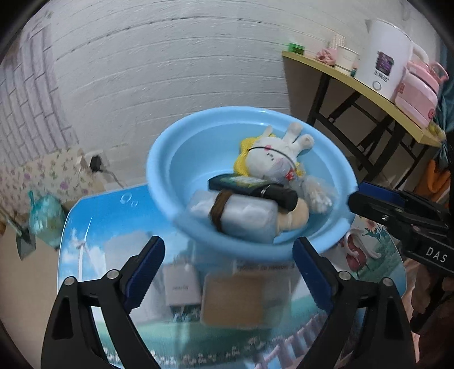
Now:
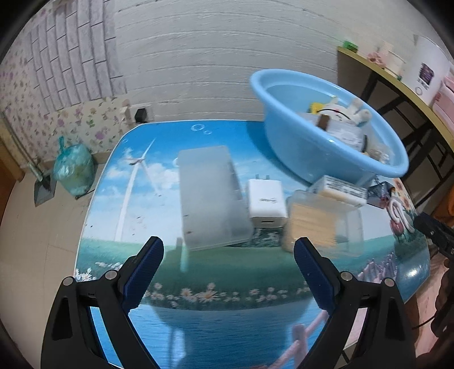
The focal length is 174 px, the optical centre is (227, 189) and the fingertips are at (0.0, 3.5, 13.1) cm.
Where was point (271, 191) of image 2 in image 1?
[184, 278]
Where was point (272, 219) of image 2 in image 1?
[186, 304]
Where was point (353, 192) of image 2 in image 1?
[274, 266]
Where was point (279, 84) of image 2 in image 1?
[196, 132]
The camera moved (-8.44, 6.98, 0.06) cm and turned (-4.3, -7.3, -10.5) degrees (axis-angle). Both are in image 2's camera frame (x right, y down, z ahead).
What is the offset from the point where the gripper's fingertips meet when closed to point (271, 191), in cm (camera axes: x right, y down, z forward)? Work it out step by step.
Match in image 1: (184, 278)
Lens distortion: too large to triangulate
Estimated depth: about 17.3 cm
Right of the camera = (x - centre x) * depth / focal length = (271 - 227) * 17.3 / 174 = 4.4 cm
Down from the camera = (y - centre y) * depth / focal length = (191 - 189) * 17.3 / 174 = 0.2 cm
Offset = (right, down, depth) - fingertips = (4.4, 0.2, 17.3) - (0.0, 3.5, 13.1) = (4.4, -3.3, 4.2) cm
Between the fingers? no
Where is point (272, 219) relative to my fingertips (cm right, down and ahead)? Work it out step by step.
Match in image 1: (186, 304)
Lens distortion: too large to triangulate
Estimated depth: about 16.0 cm
Right of the camera = (x - centre x) * depth / focal length = (272 - 227) * 16.0 / 174 = 4.1 cm
Down from the camera = (y - centre y) * depth / focal length = (219 - 189) * 16.0 / 174 = 2.8 cm
Offset = (right, down, depth) - fingertips = (4.1, 2.8, 16.0) - (0.0, 3.5, 13.1) = (4.1, -0.7, 2.9) cm
Between the fingers? no
